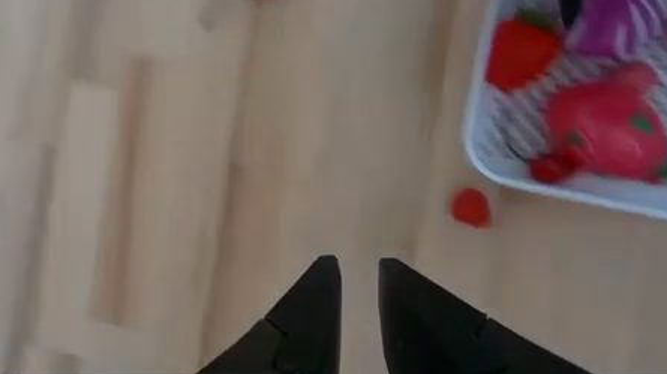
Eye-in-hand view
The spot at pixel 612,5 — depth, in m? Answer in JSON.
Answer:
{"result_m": 0.275}
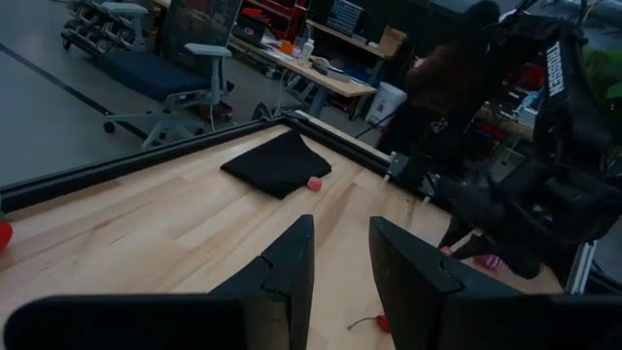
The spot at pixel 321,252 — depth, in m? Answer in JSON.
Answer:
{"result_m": 0.450}
